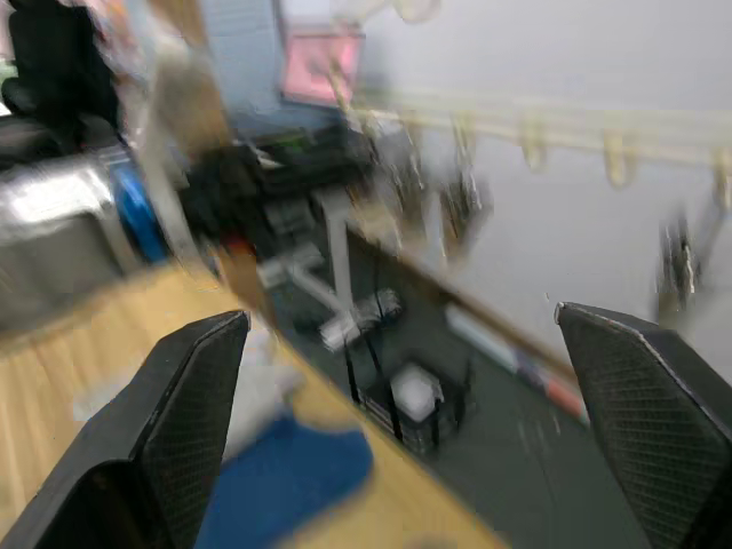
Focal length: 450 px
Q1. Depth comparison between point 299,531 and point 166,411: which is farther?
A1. Point 299,531

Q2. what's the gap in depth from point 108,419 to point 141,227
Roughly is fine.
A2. Around 141 mm

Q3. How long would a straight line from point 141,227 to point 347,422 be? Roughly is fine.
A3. Around 263 mm

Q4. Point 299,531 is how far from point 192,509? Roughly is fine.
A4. Around 296 mm

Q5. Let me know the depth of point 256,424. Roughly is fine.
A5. Around 379 mm

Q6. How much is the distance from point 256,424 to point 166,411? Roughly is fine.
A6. Around 339 mm

